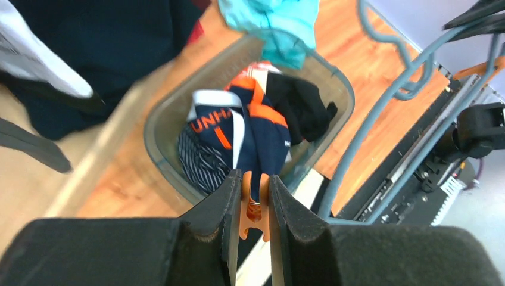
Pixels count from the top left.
If the bin at pixel (165, 123) were pushed a little toward the right edge of the frame, would it get farther from the centre? -> no
Hooking the bin at pixel (165, 123) and towing it rightward across the picture would take it which way, away from the centre or toward the centre? -> toward the centre
